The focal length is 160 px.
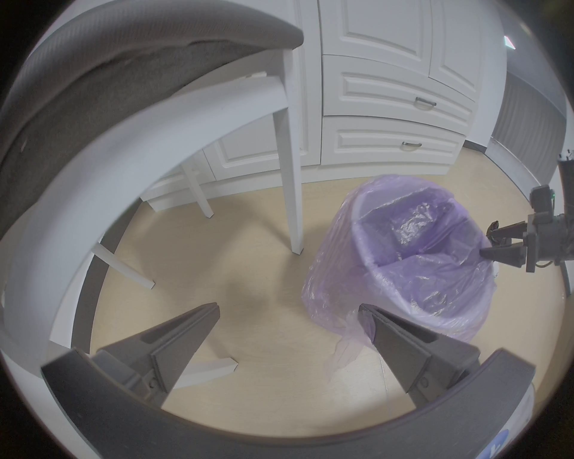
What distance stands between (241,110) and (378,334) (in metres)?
0.178

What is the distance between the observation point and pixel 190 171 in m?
0.412

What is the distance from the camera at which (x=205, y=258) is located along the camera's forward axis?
447 mm

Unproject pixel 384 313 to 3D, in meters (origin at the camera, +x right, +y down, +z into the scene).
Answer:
(0.055, 0.047, 0.072)

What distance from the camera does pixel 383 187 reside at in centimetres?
19.9

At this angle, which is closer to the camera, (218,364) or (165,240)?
(218,364)

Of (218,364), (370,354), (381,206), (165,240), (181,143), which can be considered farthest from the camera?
(165,240)

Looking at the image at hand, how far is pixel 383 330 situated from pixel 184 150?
15.0 cm

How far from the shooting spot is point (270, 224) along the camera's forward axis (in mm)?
504

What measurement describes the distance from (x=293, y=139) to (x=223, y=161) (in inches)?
15.89

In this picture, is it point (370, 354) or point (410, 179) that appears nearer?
point (410, 179)

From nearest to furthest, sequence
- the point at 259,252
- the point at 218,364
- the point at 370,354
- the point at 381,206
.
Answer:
the point at 381,206
the point at 218,364
the point at 370,354
the point at 259,252

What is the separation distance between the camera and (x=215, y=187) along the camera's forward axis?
1.922 feet

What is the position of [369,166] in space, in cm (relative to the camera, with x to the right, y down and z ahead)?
(34.5, -26.5, 57.4)

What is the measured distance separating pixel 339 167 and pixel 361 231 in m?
0.492

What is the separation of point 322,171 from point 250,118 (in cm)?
51.9

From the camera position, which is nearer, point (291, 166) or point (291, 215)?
point (291, 166)

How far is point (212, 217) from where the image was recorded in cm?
55.9

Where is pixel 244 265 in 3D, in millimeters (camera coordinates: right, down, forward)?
(-119, 101, 420)

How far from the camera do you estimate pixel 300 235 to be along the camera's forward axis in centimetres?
36.1

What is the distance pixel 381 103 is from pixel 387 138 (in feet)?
0.467

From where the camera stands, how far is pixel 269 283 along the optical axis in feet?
1.253

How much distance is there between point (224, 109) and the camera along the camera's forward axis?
86mm
